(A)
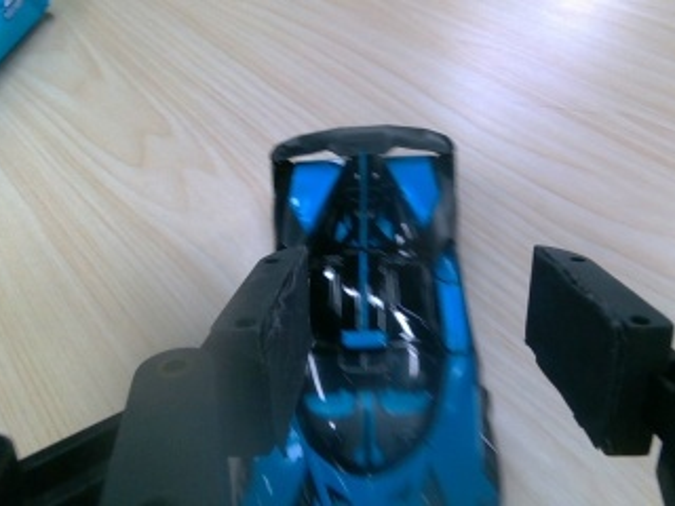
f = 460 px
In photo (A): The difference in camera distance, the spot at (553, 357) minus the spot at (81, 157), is -154 millimeters.
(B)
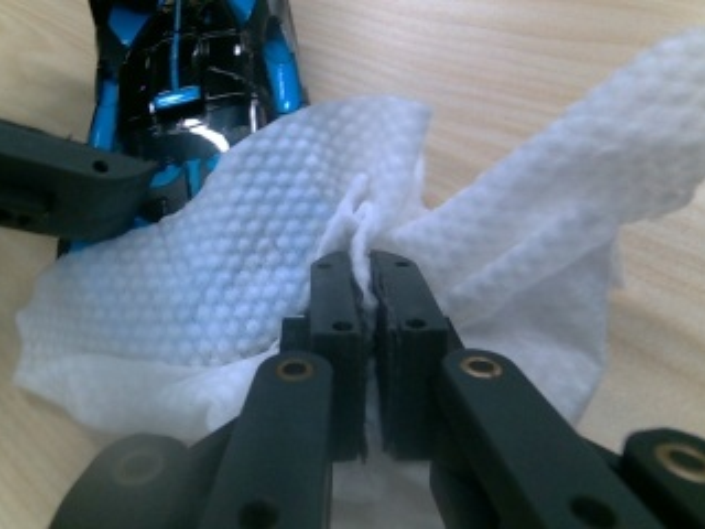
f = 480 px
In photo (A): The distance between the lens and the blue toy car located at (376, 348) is 129 millimeters.
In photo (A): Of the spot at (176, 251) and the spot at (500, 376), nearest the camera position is the spot at (500, 376).
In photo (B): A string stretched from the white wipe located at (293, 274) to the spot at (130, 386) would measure 40 millimeters.
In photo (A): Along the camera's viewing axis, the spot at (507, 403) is 141 millimeters out.
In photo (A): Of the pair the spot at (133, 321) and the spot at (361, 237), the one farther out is the spot at (133, 321).
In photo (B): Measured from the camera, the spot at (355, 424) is 70 millimeters away.
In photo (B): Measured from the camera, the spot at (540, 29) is 171 millimeters away.
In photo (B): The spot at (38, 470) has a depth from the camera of 104 millimeters.
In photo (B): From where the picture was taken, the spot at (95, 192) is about 86 millimeters away.
